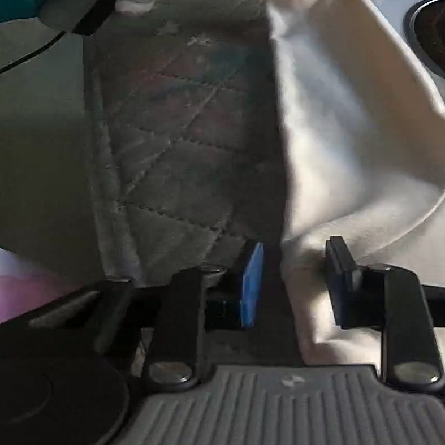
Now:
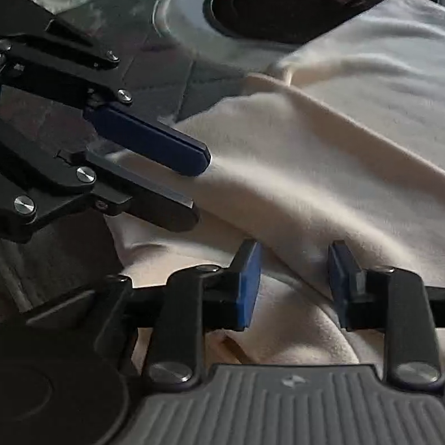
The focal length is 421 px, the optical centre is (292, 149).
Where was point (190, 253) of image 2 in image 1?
hidden
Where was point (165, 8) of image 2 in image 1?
hidden
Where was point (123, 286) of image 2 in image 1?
on the gripper
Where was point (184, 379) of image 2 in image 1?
on the gripper
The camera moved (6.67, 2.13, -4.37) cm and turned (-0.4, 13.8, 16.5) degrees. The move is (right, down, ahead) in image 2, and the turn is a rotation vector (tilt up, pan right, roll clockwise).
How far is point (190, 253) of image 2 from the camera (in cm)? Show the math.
Same point in image 1: hidden, so can't triangulate
Depth by eye ≈ 17.2 cm
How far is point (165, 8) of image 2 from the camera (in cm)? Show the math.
Same point in image 1: hidden, so can't triangulate
Depth by eye ≈ 38.8 cm
